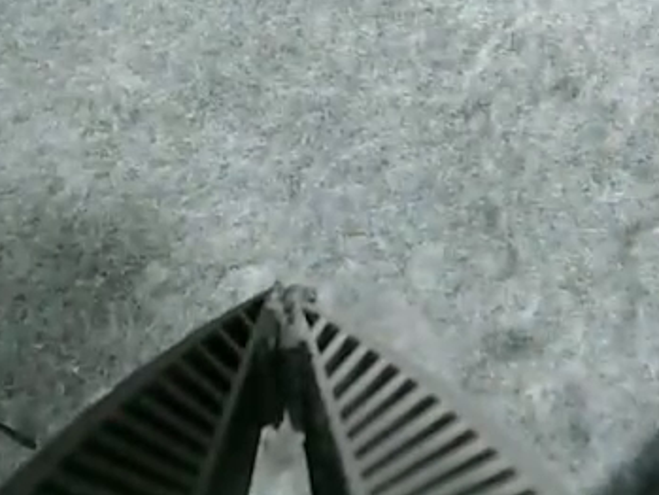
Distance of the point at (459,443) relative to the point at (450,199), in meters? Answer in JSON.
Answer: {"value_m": 0.128}
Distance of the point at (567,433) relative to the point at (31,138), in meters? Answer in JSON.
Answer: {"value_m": 0.155}
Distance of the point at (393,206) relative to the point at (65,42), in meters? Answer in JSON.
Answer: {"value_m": 0.105}
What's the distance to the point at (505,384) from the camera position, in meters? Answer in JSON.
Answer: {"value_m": 0.203}
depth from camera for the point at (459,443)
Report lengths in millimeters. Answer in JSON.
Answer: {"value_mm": 96}
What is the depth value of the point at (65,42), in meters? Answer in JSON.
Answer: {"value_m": 0.238}
